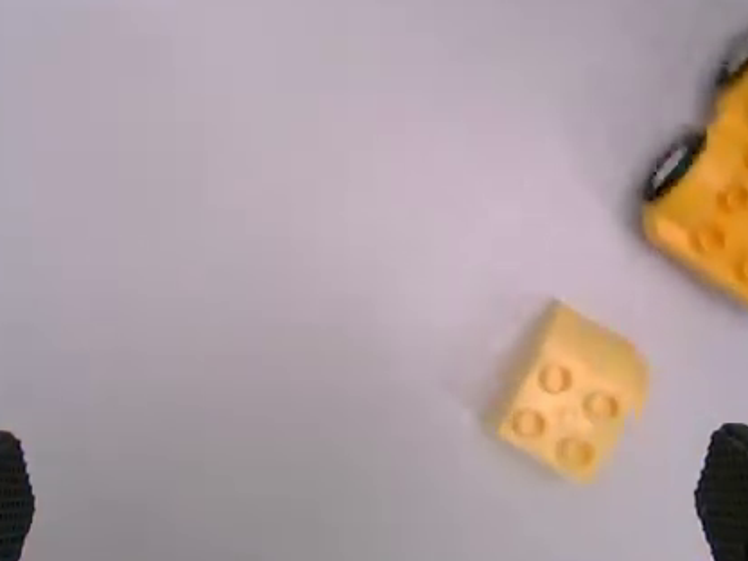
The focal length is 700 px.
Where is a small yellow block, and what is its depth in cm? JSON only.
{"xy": [582, 386], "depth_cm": 20.4}
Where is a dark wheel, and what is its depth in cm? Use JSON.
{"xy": [677, 162], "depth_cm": 21.5}
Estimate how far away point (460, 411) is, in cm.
22.7
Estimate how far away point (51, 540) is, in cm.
22.1
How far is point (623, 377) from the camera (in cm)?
20.6
